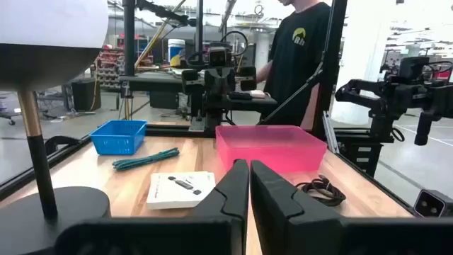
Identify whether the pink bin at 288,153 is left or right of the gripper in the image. right
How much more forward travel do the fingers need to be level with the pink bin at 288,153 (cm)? 38.1 centimeters
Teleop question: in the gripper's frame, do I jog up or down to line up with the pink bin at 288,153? down
